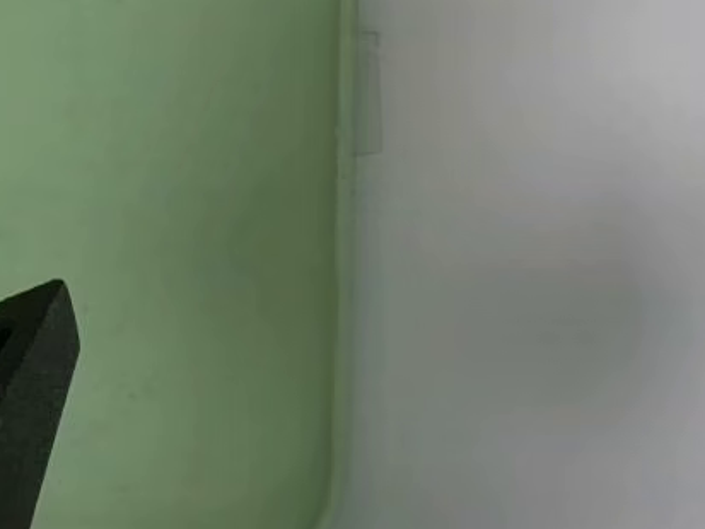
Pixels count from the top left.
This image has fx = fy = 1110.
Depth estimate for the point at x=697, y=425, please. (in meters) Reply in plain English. 0.25 meters.
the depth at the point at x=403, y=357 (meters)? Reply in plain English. Somewhere near 0.27 meters.
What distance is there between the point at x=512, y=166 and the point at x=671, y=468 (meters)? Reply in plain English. Approximately 0.08 meters.
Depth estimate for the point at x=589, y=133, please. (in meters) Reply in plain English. The point at x=589, y=133 sits about 0.26 meters away.
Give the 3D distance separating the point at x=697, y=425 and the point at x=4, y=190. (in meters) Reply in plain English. It's about 0.19 meters.
